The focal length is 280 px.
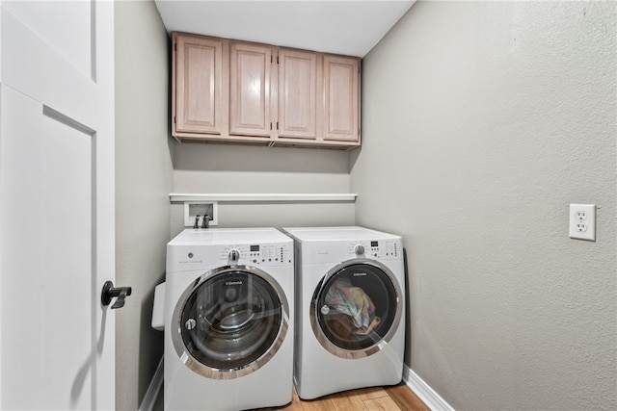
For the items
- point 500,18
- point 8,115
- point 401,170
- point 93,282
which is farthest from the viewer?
point 401,170

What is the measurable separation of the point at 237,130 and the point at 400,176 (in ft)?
4.06

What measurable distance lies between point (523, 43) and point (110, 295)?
166 centimetres

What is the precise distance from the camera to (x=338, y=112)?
2.36 meters

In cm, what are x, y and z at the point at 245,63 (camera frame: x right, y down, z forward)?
(-48, -108, 215)

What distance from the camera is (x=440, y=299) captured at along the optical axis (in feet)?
5.17

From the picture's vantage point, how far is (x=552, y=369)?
1.02m

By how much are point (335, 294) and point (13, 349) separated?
1.47 m

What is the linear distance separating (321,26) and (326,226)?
1.59 metres

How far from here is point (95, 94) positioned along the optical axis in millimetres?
716

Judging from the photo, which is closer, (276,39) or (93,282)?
(93,282)

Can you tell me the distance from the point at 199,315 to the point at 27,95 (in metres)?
1.30

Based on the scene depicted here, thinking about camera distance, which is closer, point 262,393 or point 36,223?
point 36,223

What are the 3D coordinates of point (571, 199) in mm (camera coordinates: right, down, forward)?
(890, -20, 964)

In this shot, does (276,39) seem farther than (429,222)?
Yes

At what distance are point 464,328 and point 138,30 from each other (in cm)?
220

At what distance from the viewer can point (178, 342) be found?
4.84ft

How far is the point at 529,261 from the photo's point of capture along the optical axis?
3.61 feet

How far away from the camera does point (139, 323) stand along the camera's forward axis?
4.83 ft

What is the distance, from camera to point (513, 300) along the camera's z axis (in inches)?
45.8

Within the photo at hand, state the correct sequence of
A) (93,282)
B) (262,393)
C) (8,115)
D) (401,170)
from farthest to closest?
(401,170) > (262,393) > (93,282) > (8,115)

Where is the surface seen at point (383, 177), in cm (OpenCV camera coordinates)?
(56, -21, 214)

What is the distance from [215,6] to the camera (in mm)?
1768
